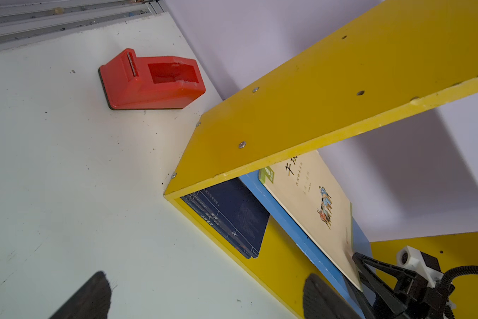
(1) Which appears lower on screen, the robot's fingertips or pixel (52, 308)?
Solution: pixel (52, 308)
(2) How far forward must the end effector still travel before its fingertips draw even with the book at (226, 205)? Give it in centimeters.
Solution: approximately 26 cm
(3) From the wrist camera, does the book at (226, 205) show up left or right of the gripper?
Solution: right
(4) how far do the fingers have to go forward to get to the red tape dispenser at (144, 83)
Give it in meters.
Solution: approximately 0.27 m
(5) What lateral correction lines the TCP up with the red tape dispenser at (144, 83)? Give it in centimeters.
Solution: left: 8 cm
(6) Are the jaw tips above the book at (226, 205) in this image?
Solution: no
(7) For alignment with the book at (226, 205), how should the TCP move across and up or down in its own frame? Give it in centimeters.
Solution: right: 4 cm, then down: 18 cm
